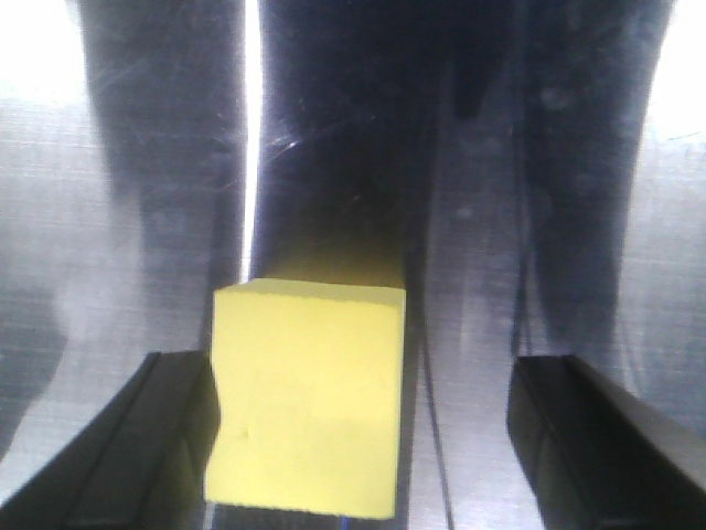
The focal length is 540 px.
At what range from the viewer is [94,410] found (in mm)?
221

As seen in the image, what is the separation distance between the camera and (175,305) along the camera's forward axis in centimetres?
21.9

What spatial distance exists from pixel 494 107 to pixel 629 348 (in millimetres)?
102

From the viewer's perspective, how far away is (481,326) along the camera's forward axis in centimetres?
20.9

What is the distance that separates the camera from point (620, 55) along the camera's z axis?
0.20 m

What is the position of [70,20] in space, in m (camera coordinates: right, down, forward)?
(-0.112, -0.090, 0.220)

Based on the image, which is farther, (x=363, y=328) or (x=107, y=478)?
(x=363, y=328)

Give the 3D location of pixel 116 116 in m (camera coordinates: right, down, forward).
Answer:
(-0.094, -0.052, 0.219)

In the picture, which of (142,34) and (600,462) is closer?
(600,462)

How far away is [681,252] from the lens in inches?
7.89

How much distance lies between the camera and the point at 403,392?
0.696 feet

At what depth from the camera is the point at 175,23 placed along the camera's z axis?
0.709ft

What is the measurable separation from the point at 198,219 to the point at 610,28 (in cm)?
17.1

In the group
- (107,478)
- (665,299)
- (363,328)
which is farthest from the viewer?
(665,299)

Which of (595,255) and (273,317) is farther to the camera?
(595,255)

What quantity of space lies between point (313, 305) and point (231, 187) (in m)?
0.08

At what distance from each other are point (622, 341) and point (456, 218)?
0.248 ft

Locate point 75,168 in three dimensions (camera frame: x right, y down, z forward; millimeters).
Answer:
(-111, -32, 220)

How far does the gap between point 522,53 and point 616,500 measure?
17.2cm

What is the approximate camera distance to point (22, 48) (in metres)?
0.22

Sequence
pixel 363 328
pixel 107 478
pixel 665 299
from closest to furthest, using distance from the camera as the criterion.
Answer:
pixel 107 478 < pixel 363 328 < pixel 665 299

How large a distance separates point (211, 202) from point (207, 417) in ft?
0.41

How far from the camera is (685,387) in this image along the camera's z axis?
0.662 feet
